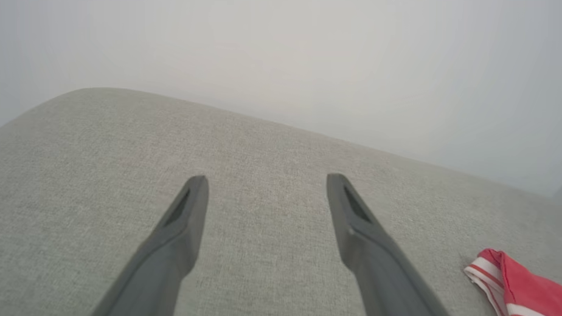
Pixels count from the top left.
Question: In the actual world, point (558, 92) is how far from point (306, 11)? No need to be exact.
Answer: about 52 cm

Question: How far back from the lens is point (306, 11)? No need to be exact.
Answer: about 51 cm

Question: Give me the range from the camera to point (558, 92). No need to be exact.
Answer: about 57 cm

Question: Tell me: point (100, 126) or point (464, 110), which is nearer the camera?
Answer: point (100, 126)

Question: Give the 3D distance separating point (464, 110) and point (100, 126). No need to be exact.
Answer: about 64 cm

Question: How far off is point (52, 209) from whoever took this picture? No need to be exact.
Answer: about 23 cm

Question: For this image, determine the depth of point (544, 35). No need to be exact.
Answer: about 51 cm

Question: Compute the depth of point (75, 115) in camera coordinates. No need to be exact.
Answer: about 35 cm

